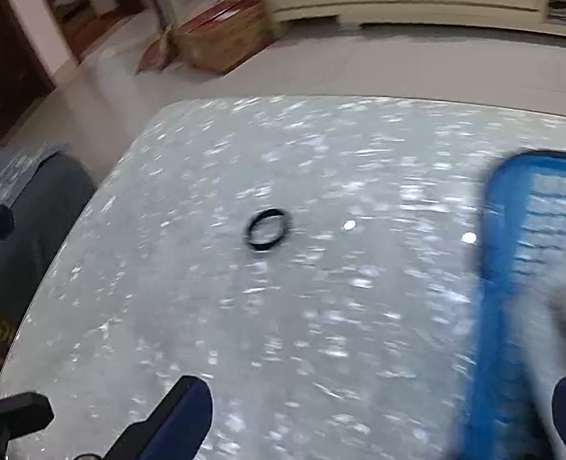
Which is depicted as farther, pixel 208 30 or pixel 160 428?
pixel 208 30

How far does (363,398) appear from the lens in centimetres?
27.5

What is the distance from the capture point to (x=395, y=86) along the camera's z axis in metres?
1.202

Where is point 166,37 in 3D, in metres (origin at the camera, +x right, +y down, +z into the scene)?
(-0.632, -0.948, 1.825)

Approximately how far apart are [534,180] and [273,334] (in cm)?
23.4

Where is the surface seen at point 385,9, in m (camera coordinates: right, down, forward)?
(0.348, -0.864, 1.380)

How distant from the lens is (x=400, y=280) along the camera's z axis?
32.5 centimetres

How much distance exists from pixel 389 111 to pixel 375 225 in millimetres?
175

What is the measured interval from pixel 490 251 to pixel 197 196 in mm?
361

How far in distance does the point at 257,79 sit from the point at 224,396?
1347 millimetres

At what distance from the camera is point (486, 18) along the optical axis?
123.0 cm

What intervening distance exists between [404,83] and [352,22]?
492 millimetres

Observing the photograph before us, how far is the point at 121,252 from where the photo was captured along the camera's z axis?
0.462 meters

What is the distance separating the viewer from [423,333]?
0.952 ft

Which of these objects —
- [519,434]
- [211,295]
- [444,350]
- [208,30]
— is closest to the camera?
[519,434]

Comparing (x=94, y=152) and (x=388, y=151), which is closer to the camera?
(x=388, y=151)

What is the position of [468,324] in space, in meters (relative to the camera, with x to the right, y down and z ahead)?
(0.140, 0.072, 0.281)

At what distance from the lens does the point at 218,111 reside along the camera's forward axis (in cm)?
57.8

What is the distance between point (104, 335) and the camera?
0.395 m

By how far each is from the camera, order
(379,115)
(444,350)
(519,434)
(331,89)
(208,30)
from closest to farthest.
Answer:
(519,434) < (444,350) < (379,115) < (331,89) < (208,30)

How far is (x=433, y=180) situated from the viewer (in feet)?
1.245

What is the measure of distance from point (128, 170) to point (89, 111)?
169.9 cm
